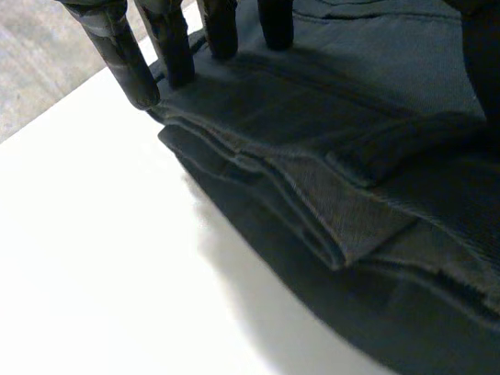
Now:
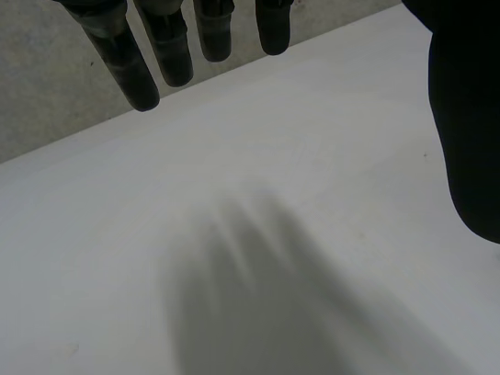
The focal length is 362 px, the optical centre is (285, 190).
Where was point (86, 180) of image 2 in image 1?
out of view
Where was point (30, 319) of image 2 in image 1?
out of view
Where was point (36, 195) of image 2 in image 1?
out of view
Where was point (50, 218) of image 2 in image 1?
out of view
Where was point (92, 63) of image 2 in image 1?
out of view
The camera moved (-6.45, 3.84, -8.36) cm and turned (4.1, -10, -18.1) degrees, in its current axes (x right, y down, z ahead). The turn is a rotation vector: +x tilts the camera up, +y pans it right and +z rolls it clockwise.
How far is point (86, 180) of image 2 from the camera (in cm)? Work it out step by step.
In image 1: out of view, so can't triangulate
Depth: about 42.7 cm
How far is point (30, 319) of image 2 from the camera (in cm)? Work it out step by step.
In image 1: out of view, so can't triangulate
Depth: about 23.8 cm
